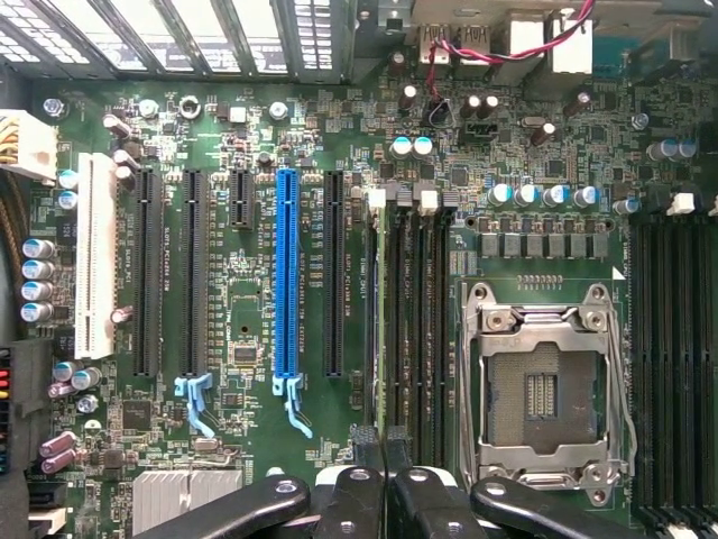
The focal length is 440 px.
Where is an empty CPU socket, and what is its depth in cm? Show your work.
Location: (542, 387)
Endpoints: (478, 394), (617, 394)
Size in pixels = 617 - 478 = 139 px
Real size ~ 6.6 cm
Distance from the camera = focal length * real size / size in pixels = 440 * 6.6 / 139 = 20.9 cm
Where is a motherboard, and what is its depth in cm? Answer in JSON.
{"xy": [240, 146], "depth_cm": 20.1}
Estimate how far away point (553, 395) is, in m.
0.202
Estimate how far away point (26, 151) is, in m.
0.178
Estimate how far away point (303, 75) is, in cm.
19.6
